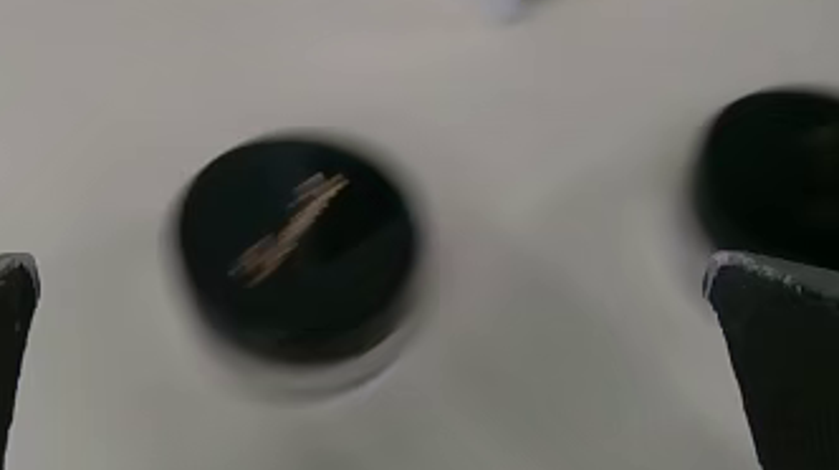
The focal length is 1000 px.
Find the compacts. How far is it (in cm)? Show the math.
Position in the image: (299, 251)
Edges: (178, 252), (418, 252)
Size in the image = 418 − 178 = 240 px
Physical size ≈ 4.9 cm
Depth = focal length × physical size ÷ size in the image = 1000 × 4.9 ÷ 240 = 20.4 cm
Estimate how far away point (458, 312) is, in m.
0.215
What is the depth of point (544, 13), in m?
0.273
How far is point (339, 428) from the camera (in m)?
0.198
